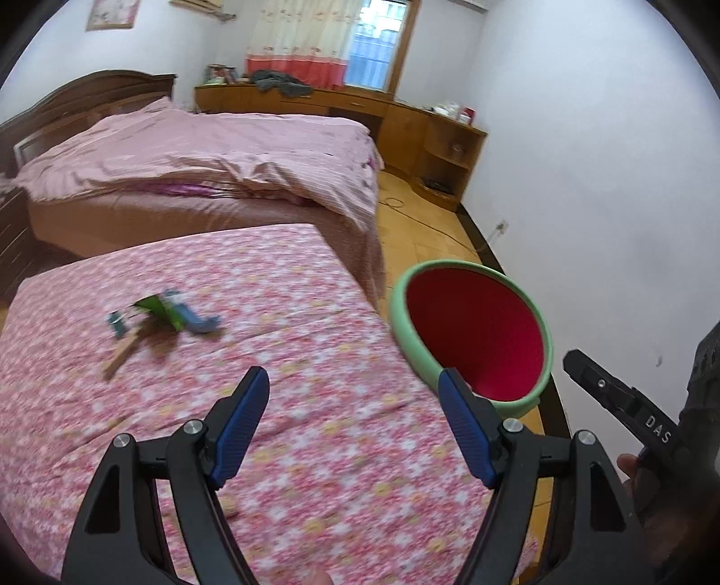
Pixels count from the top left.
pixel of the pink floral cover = <314, 450>
